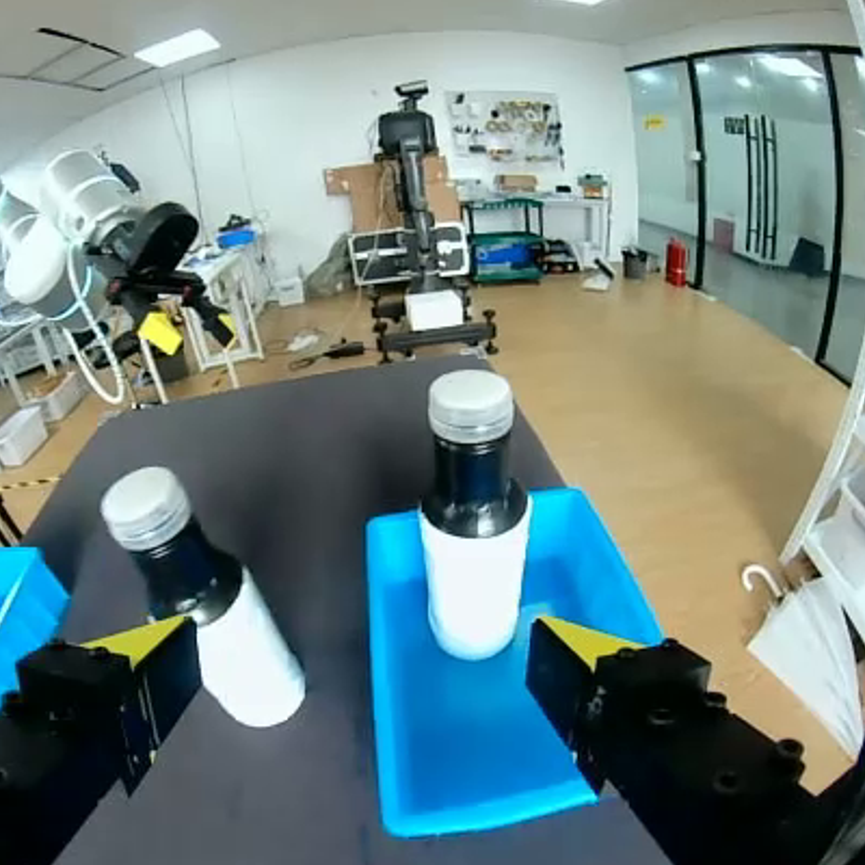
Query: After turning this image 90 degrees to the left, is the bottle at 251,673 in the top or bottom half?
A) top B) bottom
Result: B) bottom
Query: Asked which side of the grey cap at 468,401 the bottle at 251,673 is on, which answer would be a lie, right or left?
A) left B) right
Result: B) right
